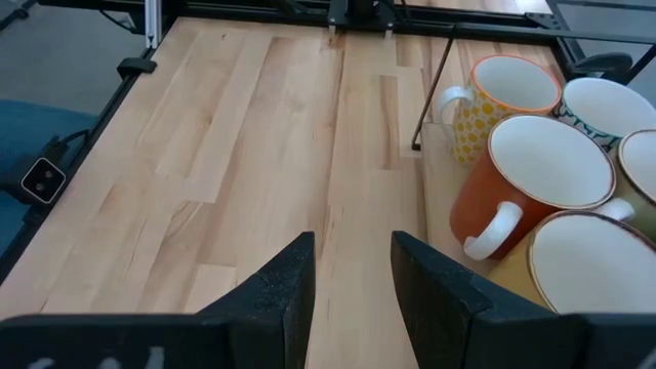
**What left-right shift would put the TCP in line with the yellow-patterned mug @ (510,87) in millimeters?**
Right: 188 millimetres

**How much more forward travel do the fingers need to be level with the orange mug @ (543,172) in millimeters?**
142 millimetres

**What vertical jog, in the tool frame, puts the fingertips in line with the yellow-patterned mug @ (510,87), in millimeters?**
Up: 31 millimetres

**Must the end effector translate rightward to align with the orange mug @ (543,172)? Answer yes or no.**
Yes

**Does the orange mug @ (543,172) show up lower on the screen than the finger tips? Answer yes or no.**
No

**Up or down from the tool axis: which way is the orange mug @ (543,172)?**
Down

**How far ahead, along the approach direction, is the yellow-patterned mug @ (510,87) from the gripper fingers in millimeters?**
273 millimetres

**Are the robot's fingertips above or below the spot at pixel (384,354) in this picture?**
Above

